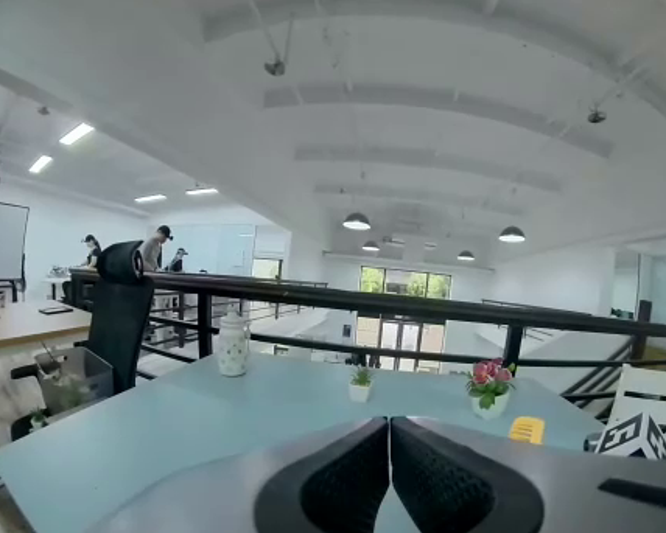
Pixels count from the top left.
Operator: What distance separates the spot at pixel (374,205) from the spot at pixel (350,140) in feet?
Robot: 6.8 ft.
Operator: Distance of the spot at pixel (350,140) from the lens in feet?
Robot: 12.9 ft.
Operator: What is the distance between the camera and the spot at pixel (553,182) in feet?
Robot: 10.5 ft.
